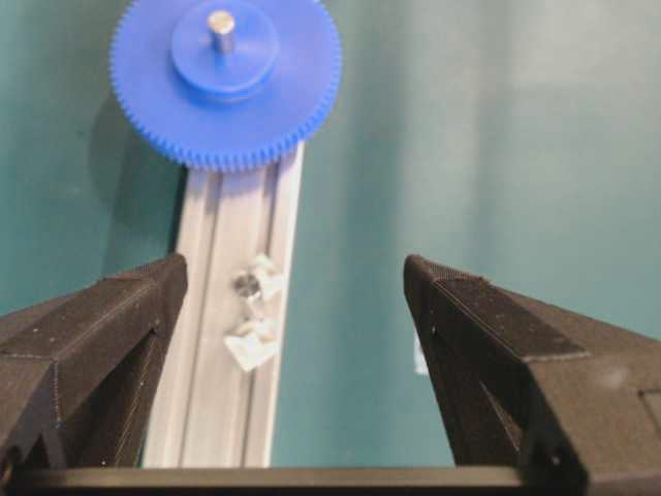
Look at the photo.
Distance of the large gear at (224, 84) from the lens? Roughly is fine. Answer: 322 mm
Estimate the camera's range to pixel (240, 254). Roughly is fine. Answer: 338 mm
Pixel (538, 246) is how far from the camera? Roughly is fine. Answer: 380 mm
